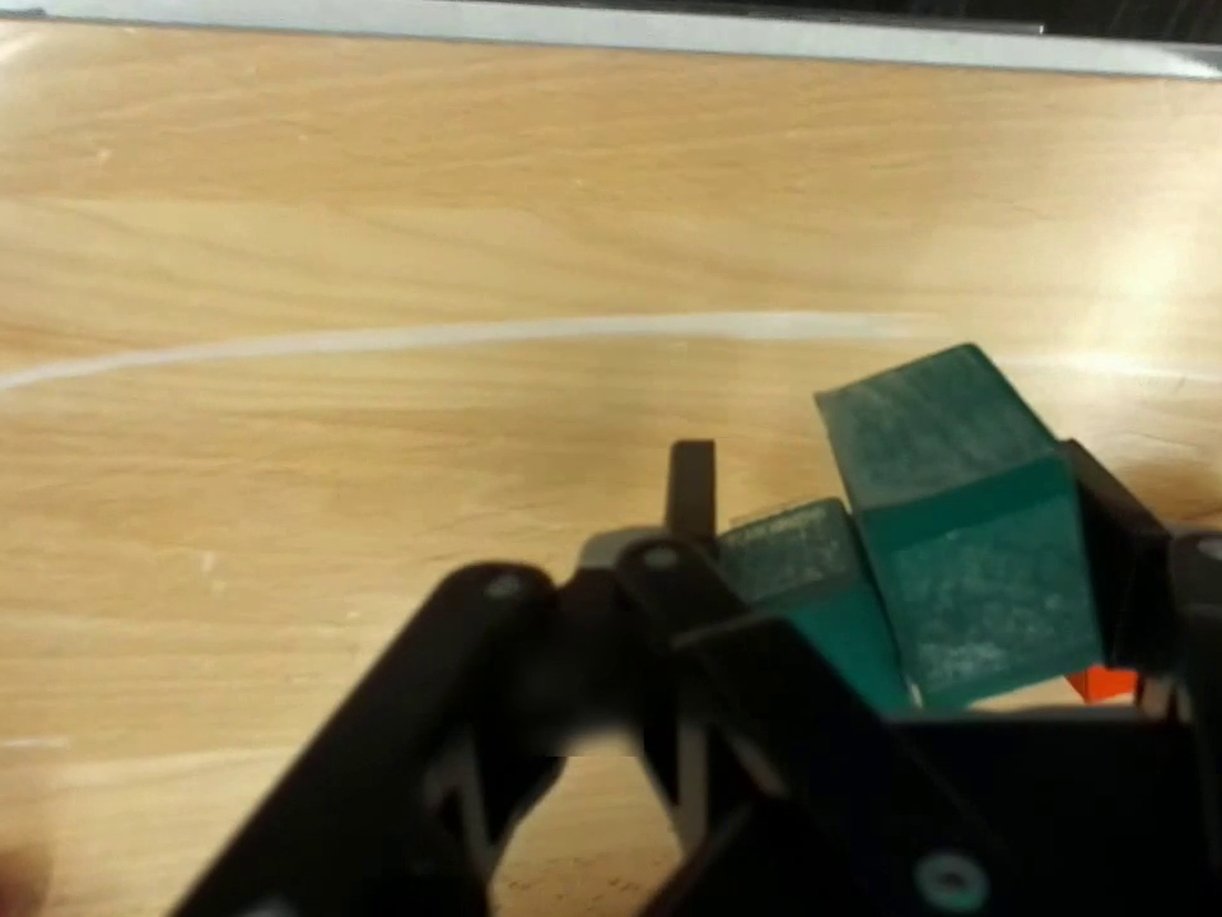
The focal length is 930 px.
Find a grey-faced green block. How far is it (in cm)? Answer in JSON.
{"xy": [957, 479], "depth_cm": 13.5}
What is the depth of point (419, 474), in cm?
21.3
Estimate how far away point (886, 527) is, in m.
0.133
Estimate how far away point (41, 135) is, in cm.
18.3
